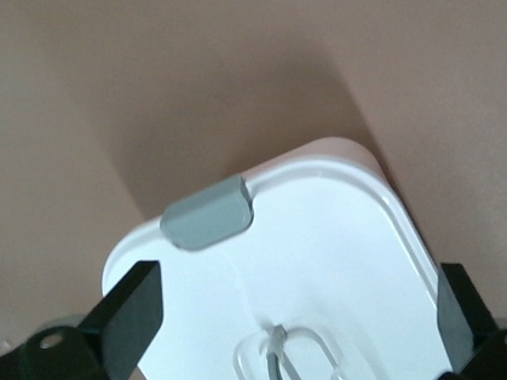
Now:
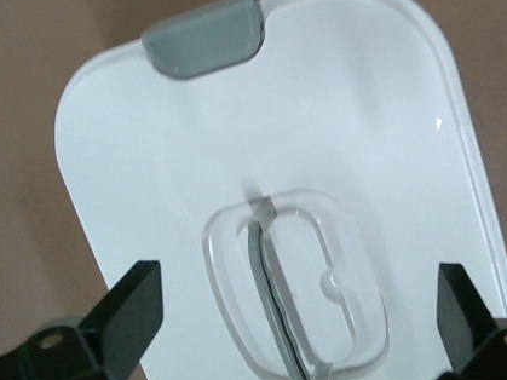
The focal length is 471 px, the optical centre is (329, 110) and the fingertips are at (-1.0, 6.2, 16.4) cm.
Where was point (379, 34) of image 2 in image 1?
[342, 201]
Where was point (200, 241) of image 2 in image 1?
[232, 362]
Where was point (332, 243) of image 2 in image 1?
[334, 349]
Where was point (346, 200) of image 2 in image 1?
[339, 319]
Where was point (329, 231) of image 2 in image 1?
[331, 342]
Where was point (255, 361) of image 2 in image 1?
out of view
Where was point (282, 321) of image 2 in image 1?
out of view
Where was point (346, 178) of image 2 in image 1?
[336, 304]
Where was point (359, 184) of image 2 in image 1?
[347, 307]
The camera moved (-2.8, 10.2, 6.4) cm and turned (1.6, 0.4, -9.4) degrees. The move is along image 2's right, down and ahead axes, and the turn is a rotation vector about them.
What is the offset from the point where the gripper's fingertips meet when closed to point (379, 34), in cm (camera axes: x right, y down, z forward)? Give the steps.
Match in image 1: (342, 201)
Lens distortion: small
With the camera's turn undone = (342, 201) rotated by (-1.6, -0.4, 9.4) degrees = (323, 215)
Disparity in y = 215 - 34 = 181 px
Pixels from centre = 215 - 110 = 105 px
Depth = (focal length * move down - pixels from centre * move ahead) / disparity = (471 * 10.2 - 105 * 6.4) / 181 = (4804.2 - 672) / 181 = 4132.2 / 181 = 22.8 cm
Right of the camera = (x - centre x) * depth / focal length = (379 - 329) * 22.8 / 471 = 2.4 cm
Down from the camera = (y - centre y) * depth / focal length = (34 - 110) * 22.8 / 471 = -3.7 cm
From the fingertips = (right, down, depth) - fingertips = (2.4, -3.7, 22.8) - (-1.0, 6.2, 16.4) = (3.4, -9.9, 6.4) cm
Would closing now pinch that exact spot? no
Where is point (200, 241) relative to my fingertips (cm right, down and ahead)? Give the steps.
Match in image 1: (232, 362)
Lens distortion: small
With the camera's turn undone = (232, 362) rotated by (-1.6, -0.4, 9.4) degrees = (185, 360)
Disparity in y = 360 - 241 = 119 px
Pixels from centre = 360 - 110 = 250 px
Depth = (focal length * move down - pixels from centre * move ahead) / disparity = (471 * 10.2 - 250 * 6.4) / 119 = (4804.2 - 1600) / 119 = 3204.2 / 119 = 26.9 cm
Right of the camera = (x - centre x) * depth / focal length = (200 - 329) * 26.9 / 471 = -7.4 cm
Down from the camera = (y - centre y) * depth / focal length = (241 - 110) * 26.9 / 471 = 7.5 cm
From the fingertips = (right, down, depth) - fingertips = (-7.4, 7.5, 26.9) - (-1.0, 6.2, 16.4) = (-6.4, 1.3, 10.5) cm
Would closing now pinch that exact spot? no
